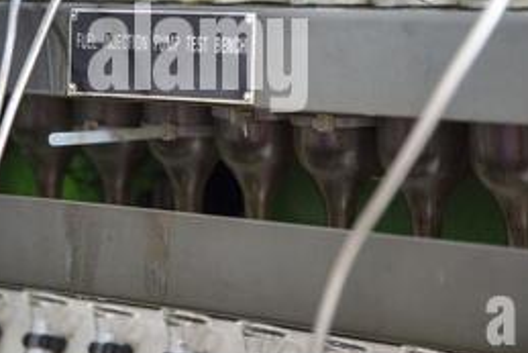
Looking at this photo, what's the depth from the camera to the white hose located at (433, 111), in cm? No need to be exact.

102 cm

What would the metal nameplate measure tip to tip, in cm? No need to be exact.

13 cm

